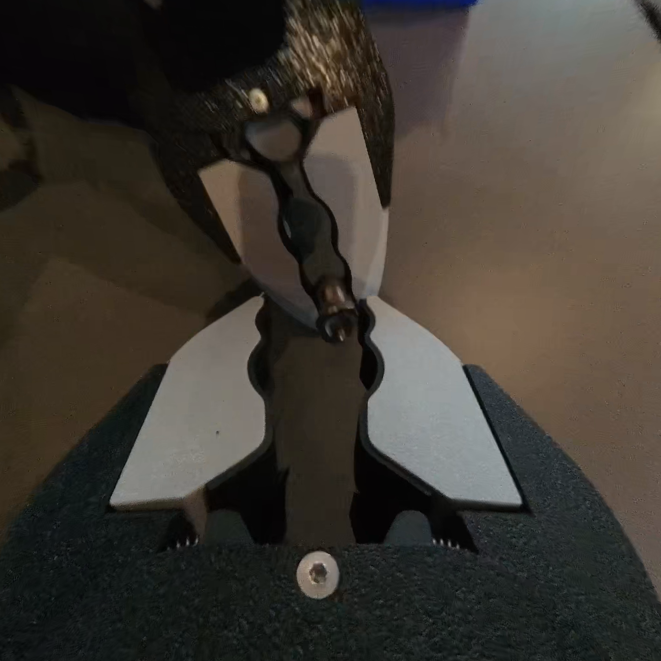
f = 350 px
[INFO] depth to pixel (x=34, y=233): 0.178 m
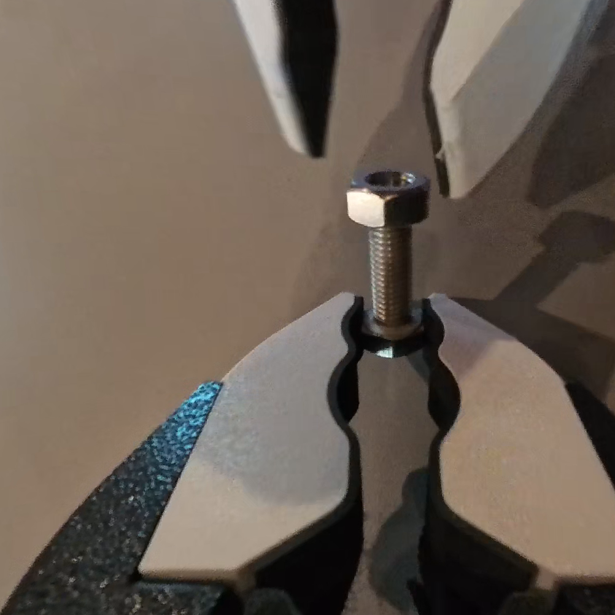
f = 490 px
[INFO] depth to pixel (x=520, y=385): 0.088 m
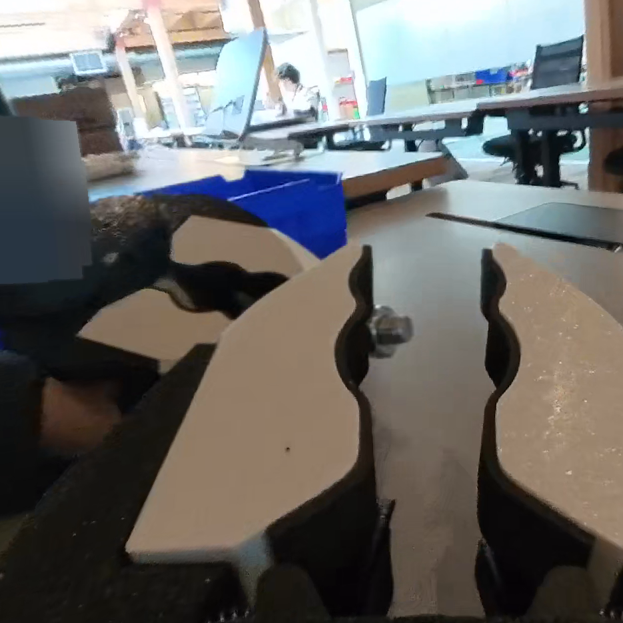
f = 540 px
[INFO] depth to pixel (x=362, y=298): 0.121 m
